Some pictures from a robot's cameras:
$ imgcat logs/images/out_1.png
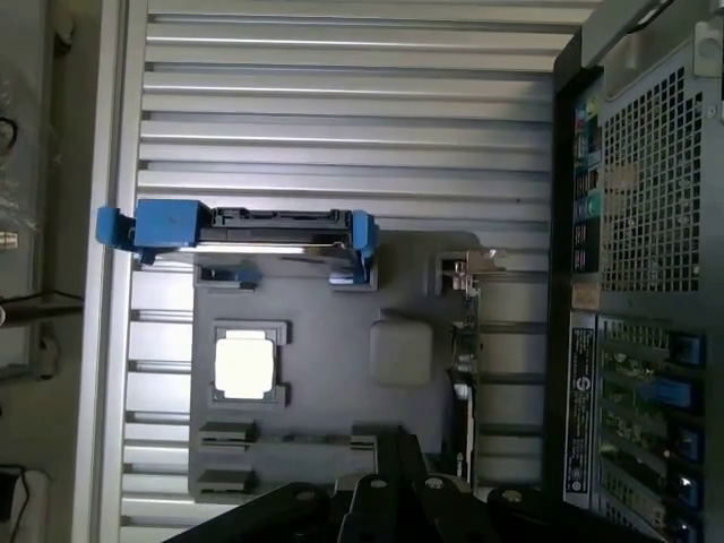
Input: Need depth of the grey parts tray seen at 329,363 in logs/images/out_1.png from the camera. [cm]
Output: 33.6 cm
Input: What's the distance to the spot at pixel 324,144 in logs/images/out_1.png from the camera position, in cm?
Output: 35.2 cm
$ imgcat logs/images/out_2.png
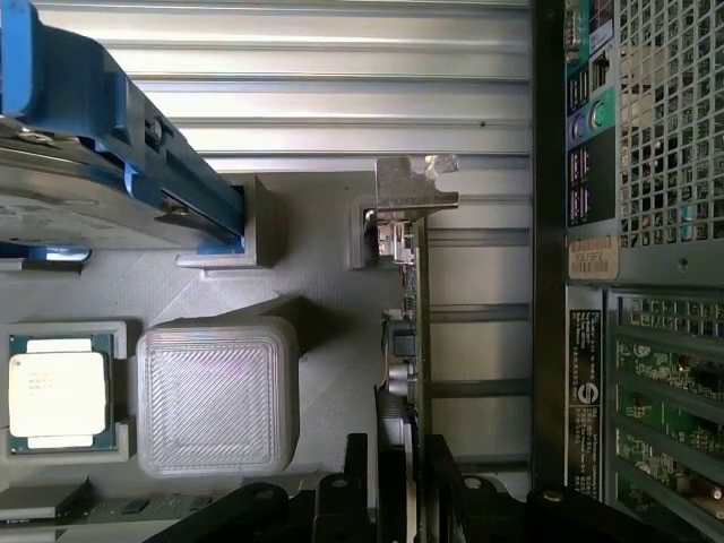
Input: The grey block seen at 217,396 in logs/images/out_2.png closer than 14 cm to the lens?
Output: yes
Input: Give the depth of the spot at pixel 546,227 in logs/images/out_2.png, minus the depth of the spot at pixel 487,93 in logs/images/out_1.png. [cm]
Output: -13.6 cm
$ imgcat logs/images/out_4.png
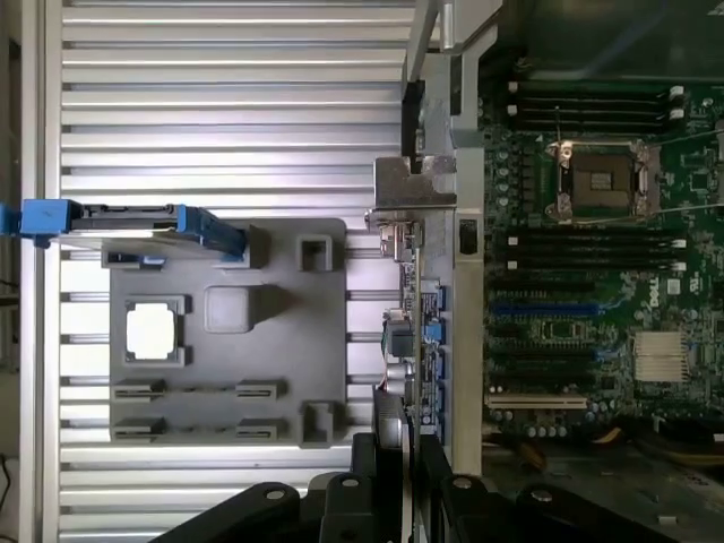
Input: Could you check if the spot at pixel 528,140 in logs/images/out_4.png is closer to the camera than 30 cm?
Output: no
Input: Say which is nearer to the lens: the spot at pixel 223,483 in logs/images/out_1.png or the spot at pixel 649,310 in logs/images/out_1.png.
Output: the spot at pixel 649,310 in logs/images/out_1.png
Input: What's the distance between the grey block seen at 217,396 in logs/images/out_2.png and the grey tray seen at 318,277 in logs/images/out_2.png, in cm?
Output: 14.4 cm
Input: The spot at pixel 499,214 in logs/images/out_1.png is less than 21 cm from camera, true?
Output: no
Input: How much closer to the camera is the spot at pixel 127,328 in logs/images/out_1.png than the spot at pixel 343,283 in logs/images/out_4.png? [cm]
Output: 6.8 cm
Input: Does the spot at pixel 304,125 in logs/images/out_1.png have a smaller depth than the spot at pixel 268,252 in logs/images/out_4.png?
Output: yes
